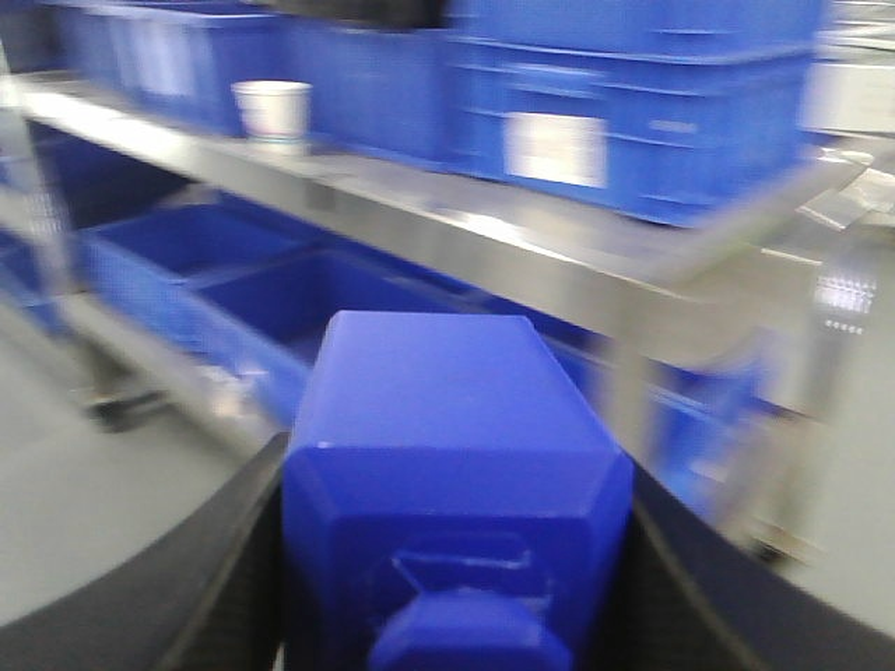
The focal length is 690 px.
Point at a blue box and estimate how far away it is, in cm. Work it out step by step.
Position in the image: (448, 406)
Endpoints: (283, 490), (631, 490)
Apparent size = 631 − 283 = 348 px
Physical size ≈ 4.6 cm
Distance from the camera = focal length × physical size / apparent size = 690 × 4.6 / 348 = 9.1 cm
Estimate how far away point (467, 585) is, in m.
0.087
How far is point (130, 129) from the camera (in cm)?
116.4
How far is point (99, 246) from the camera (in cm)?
170.0
